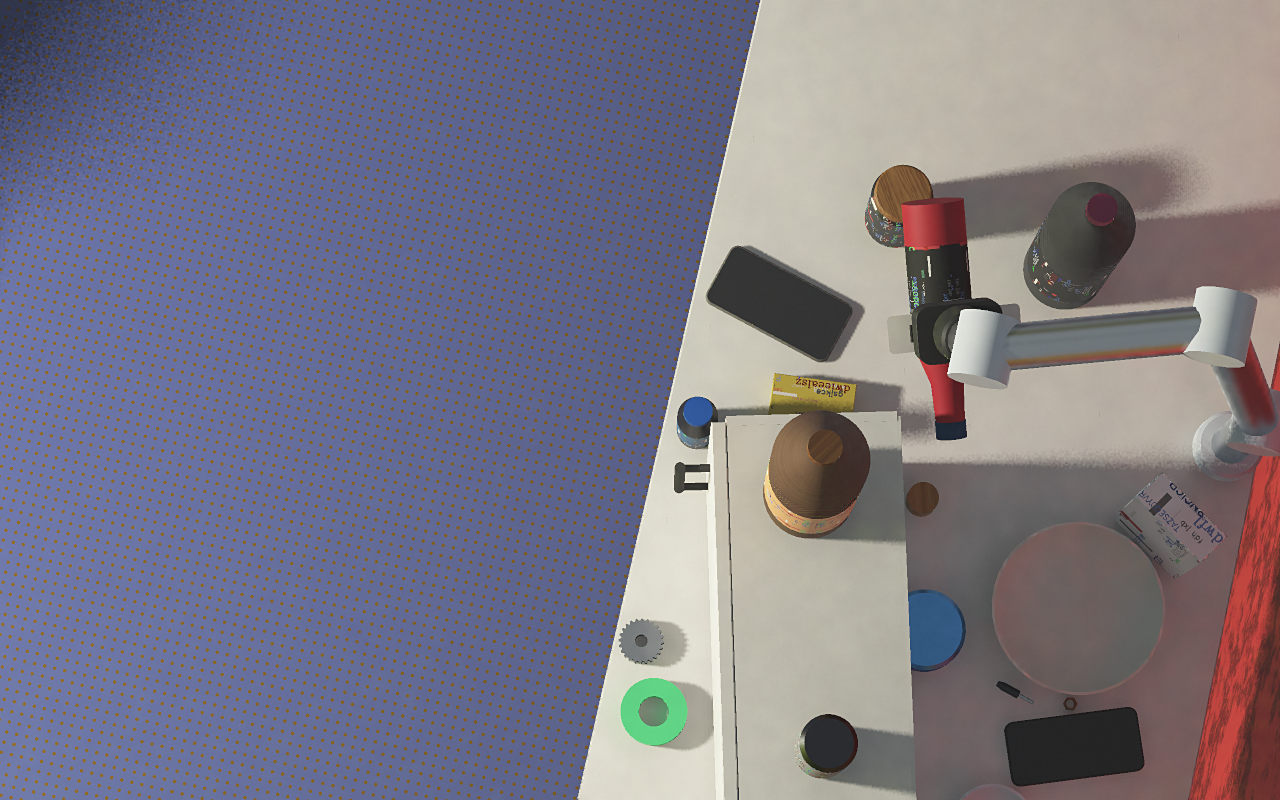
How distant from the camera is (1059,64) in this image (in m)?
3.56

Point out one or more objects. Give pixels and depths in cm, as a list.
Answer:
- bowl [1078,608]: 346.7 cm
- box [1169,526]: 331.3 cm

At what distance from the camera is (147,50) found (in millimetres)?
4493

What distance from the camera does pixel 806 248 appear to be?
3.53m

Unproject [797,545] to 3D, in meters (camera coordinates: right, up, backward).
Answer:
(0.150, -0.139, -3.122)

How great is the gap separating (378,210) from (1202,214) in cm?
133.3

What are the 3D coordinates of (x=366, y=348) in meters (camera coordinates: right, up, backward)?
(-0.370, 0.070, -4.426)

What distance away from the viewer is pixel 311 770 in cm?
433.8

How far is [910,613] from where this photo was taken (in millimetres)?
3437

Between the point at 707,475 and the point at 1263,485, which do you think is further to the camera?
the point at 1263,485

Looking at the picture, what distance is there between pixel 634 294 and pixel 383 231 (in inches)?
13.87

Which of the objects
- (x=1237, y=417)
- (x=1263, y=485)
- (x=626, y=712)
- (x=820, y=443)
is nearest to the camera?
(x=820, y=443)

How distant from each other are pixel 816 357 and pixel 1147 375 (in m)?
0.36

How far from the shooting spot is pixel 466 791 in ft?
14.21

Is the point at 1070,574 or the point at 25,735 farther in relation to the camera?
the point at 25,735

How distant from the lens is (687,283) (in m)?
4.44

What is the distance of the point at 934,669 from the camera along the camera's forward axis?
3438mm

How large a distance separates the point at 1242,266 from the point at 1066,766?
22.56 inches
